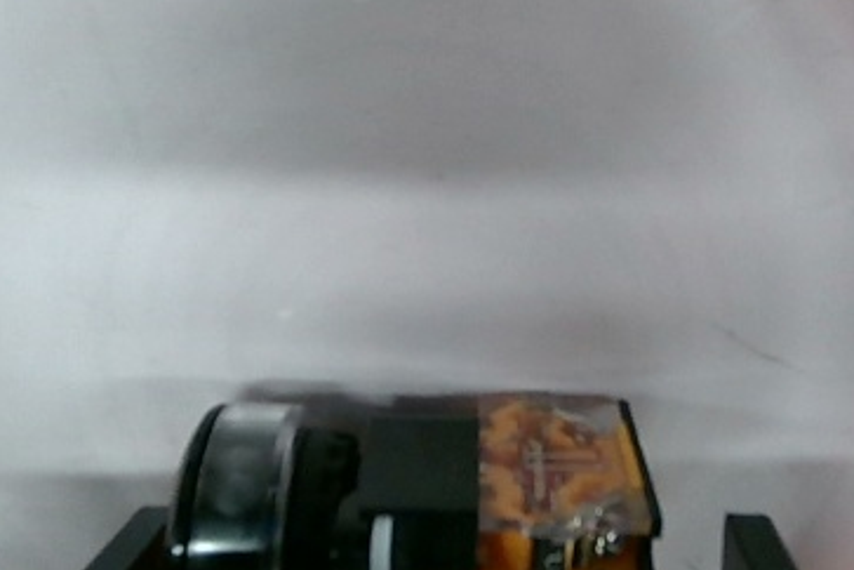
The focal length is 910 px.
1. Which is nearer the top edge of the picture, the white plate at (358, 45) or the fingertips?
The white plate at (358, 45)
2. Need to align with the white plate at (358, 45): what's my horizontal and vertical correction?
Left by 1 cm / up by 9 cm
